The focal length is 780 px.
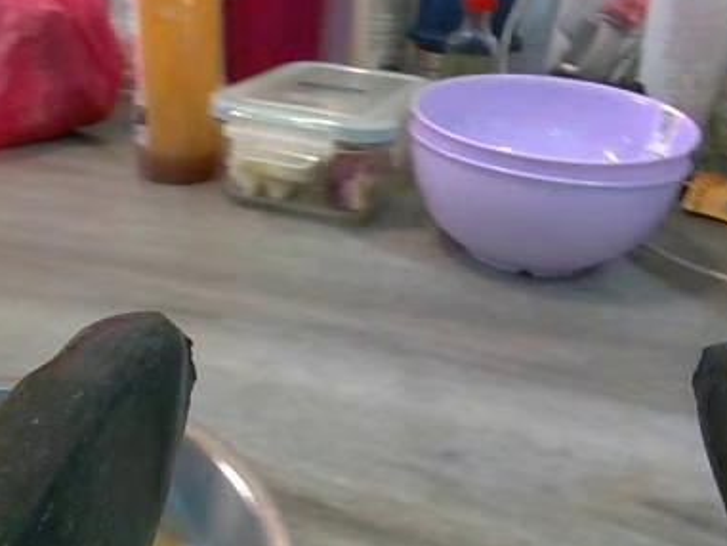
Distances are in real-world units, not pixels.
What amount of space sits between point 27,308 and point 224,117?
160 millimetres

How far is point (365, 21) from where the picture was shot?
658 millimetres

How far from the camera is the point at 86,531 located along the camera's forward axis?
0.221 ft

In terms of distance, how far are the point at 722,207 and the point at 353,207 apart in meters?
0.247

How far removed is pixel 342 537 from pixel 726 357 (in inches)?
6.09

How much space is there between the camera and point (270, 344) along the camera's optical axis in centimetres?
32.1

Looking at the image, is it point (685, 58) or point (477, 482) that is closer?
point (477, 482)

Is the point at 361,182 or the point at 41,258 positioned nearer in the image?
the point at 41,258

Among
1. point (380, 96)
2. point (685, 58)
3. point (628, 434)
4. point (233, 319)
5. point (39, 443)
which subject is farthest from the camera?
point (685, 58)

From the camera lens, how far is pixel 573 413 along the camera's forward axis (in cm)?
29.4

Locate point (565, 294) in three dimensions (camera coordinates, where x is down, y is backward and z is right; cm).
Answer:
(1.1, -38.8, 10.0)

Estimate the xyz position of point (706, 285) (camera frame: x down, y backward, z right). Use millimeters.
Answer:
(7, -411, 180)

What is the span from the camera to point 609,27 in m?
0.568

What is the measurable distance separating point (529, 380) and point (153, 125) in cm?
28.2

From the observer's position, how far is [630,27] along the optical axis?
1.831ft

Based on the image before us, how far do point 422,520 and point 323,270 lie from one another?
0.590 feet

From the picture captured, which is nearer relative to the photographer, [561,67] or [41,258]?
[41,258]

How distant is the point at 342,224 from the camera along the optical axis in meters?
0.450

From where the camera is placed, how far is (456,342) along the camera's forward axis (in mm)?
336

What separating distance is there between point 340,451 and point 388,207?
237 mm

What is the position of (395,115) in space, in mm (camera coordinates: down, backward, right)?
(-87, -437, 18)

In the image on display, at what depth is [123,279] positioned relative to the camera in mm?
366

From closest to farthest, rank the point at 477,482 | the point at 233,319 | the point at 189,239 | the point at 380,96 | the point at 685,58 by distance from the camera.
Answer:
1. the point at 477,482
2. the point at 233,319
3. the point at 189,239
4. the point at 380,96
5. the point at 685,58
